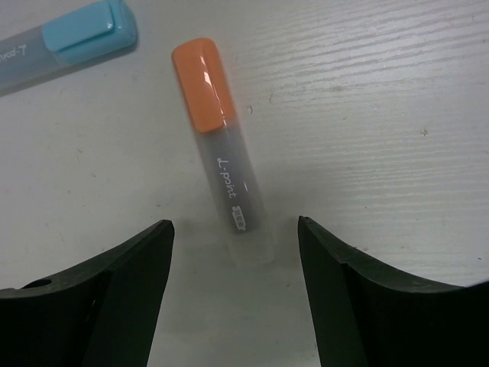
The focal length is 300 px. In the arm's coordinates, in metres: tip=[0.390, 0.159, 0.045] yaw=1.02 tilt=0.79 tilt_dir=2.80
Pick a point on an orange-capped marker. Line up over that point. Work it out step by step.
Orange-capped marker: at (225, 153)
Going straight down, the gripper lands at: (238, 222)
Gap right in the image ~ -0.005 m
Gap up in the image ~ 0.035 m
Image right, in the arm's axes = (cos(yaw), sin(yaw)) = (cos(1.02), sin(1.02)) = (0.523, 0.852)
Image up, in the arm's axes = (-sin(yaw), cos(yaw)) = (-0.852, 0.523)
Move = gap right * image right + gap up * image up = -0.005 * (0.523, 0.852) + 0.035 * (-0.852, 0.523) = (-0.032, 0.014) m
Target = tip + move = (0.390, 0.159) + (-0.032, 0.014) = (0.358, 0.173) m
Distance to move = sqrt((-0.032)**2 + 0.014**2) = 0.035 m
Lined up to begin with (within 0.02 m)? 0.035 >= 0.02, so no
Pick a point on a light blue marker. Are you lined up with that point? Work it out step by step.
Light blue marker: at (69, 42)
Going straight down, the gripper lands at: (238, 222)
Gap right in the image ~ -0.085 m
Gap up in the image ~ 0.092 m
Image right, in the arm's axes = (cos(yaw), sin(yaw)) = (cos(1.02), sin(1.02)) = (0.523, 0.852)
Image up, in the arm's axes = (-sin(yaw), cos(yaw)) = (-0.852, 0.523)
Move = gap right * image right + gap up * image up = -0.085 * (0.523, 0.852) + 0.092 * (-0.852, 0.523) = (-0.123, -0.024) m
Target = tip + move = (0.390, 0.159) + (-0.123, -0.024) = (0.267, 0.135) m
Distance to move = sqrt((-0.123)**2 + (-0.024)**2) = 0.125 m
Lined up (within 0.02 m)? 0.125 >= 0.02, so no
